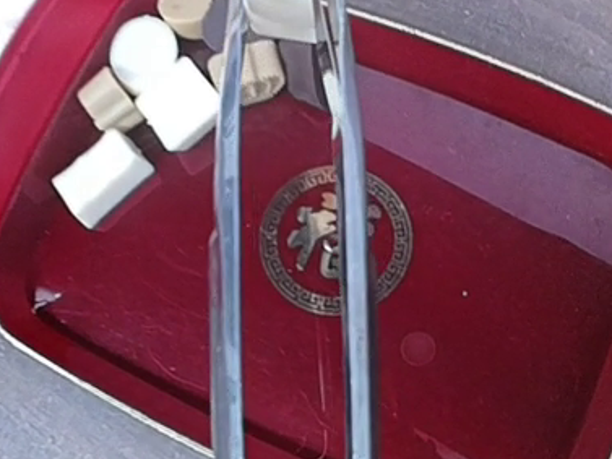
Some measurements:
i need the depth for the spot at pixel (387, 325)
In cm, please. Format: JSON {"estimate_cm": 19.0}
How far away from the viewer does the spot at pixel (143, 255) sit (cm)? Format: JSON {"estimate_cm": 20.5}
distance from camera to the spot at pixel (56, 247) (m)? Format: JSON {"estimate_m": 0.209}
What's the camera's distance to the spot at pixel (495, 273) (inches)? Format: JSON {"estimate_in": 7.5}
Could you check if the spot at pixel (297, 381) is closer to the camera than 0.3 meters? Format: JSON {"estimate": true}
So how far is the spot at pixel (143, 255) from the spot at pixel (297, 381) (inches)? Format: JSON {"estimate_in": 3.0}
